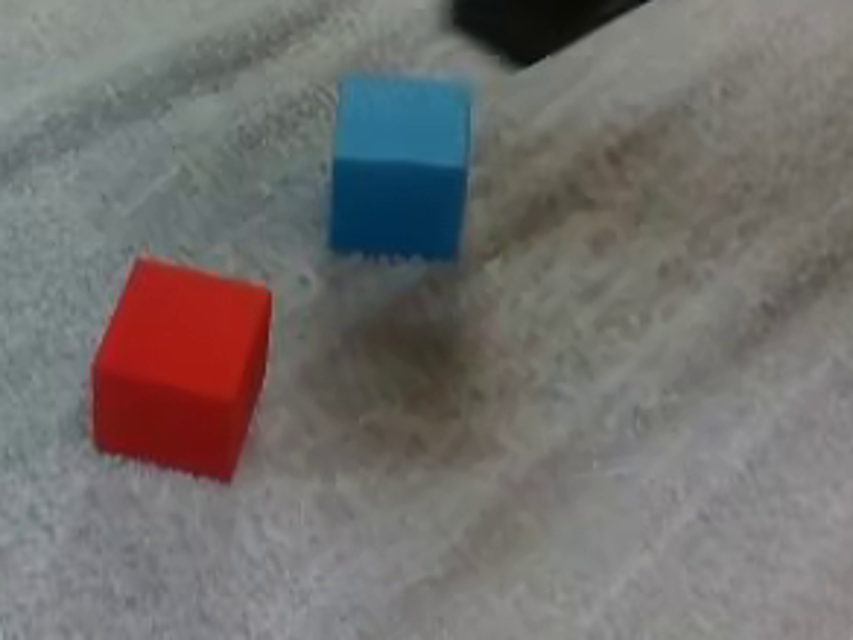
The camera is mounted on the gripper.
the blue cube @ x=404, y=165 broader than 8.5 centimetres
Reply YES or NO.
NO
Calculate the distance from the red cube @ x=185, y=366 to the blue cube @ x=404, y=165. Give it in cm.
9.6
